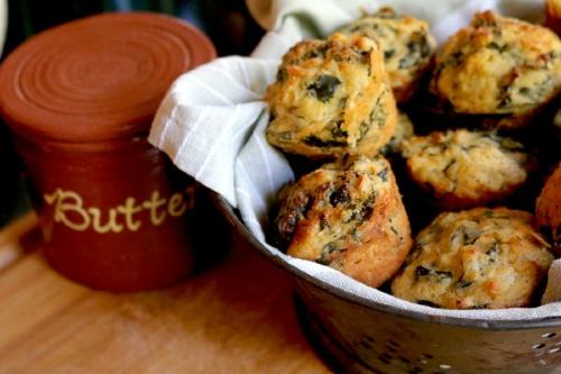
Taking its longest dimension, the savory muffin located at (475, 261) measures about 0.07 meters.
